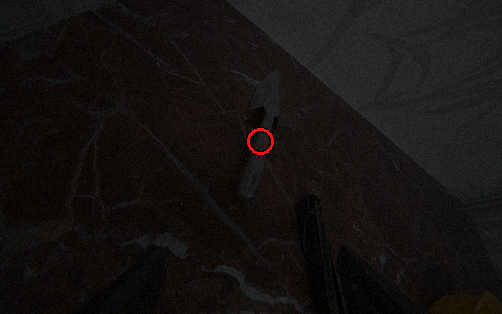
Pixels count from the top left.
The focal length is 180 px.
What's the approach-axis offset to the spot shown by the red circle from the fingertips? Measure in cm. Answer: ~15.6 cm.
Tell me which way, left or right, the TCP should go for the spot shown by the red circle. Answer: Right.
